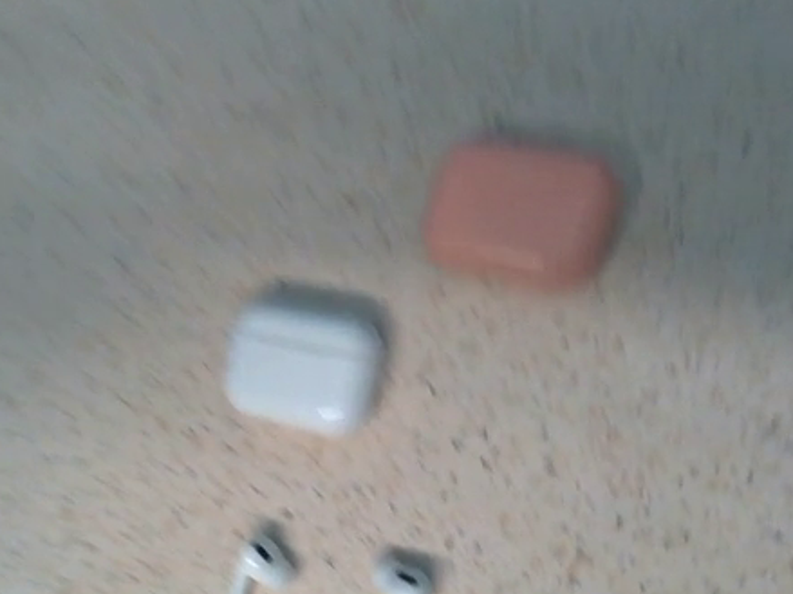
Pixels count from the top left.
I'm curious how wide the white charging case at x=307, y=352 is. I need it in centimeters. Roughly 5.7cm
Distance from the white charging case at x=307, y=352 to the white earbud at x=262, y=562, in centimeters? Roughly 7.9cm
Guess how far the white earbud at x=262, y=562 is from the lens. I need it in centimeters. Roughly 26.1cm
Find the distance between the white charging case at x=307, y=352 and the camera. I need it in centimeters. Roughly 25.0cm
